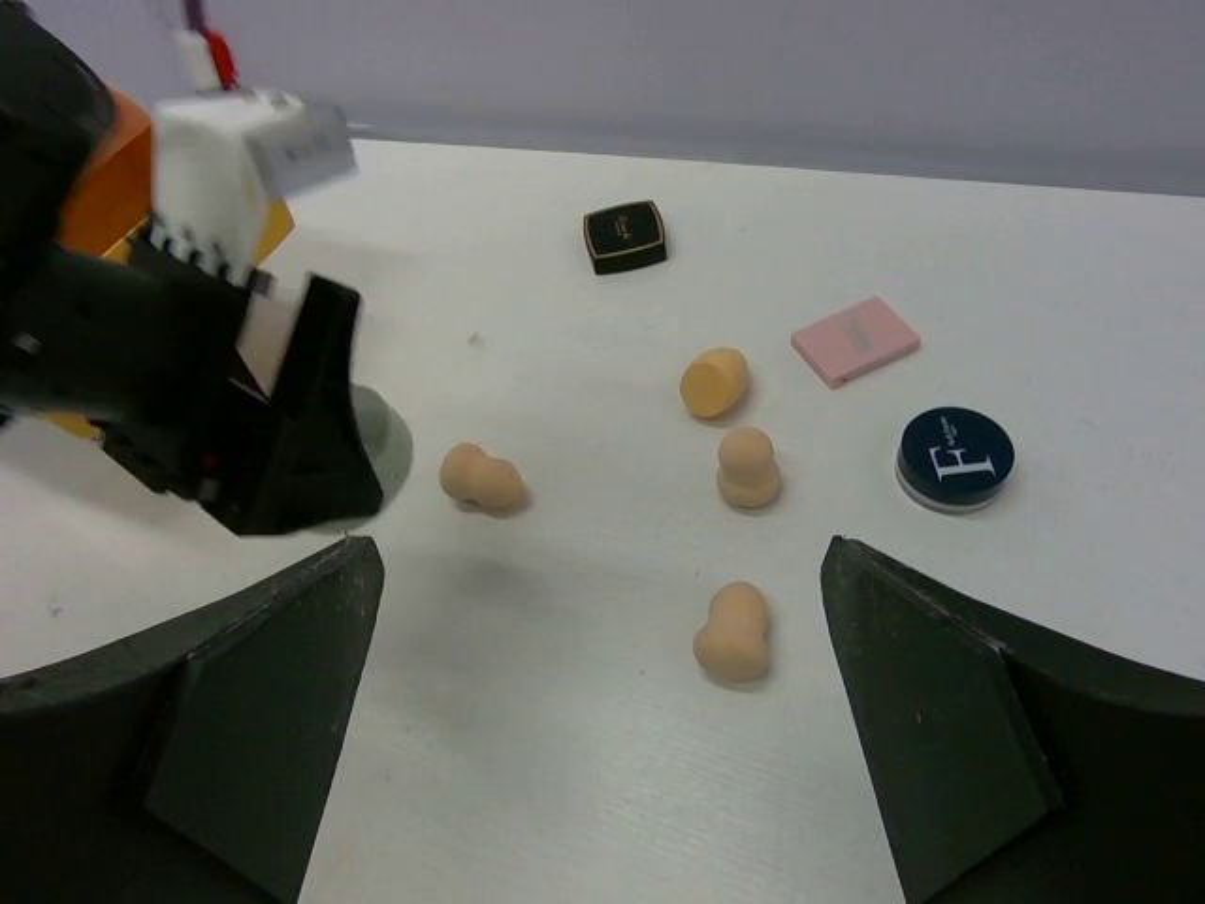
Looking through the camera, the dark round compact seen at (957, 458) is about 0.43 metres away.
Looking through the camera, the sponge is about 0.39 metres away.
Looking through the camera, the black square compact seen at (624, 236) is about 0.61 metres away.
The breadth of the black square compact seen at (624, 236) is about 0.07 metres.
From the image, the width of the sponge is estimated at 0.04 metres.
